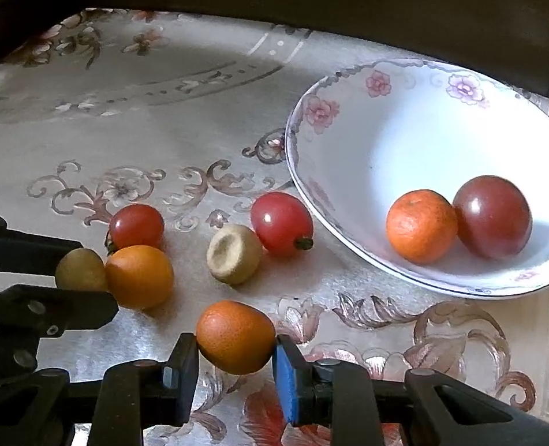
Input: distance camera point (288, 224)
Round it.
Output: 19 cm.
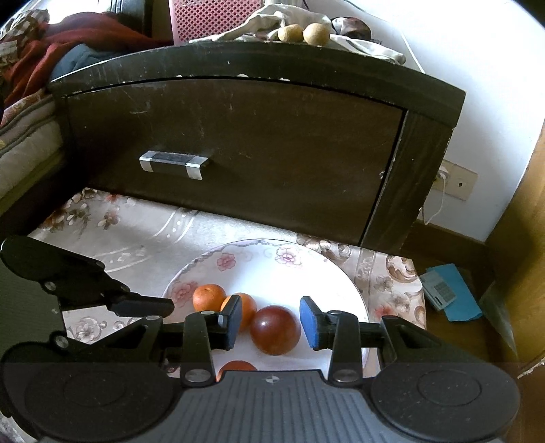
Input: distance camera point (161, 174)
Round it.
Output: 28 cm.
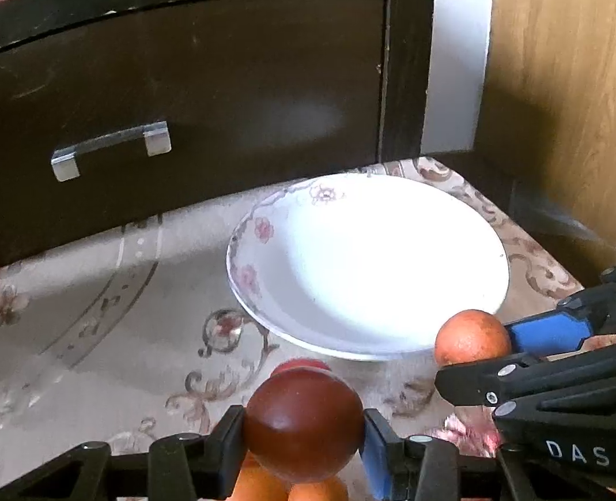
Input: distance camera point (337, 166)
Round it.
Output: 36 cm.
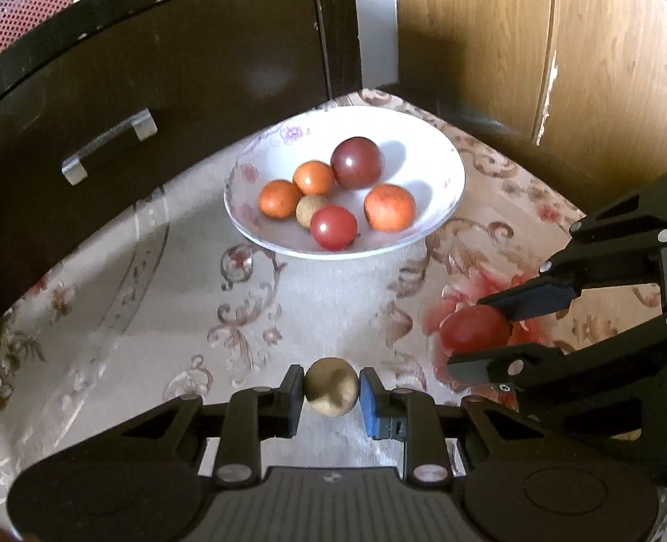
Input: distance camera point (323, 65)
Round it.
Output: 29 cm.
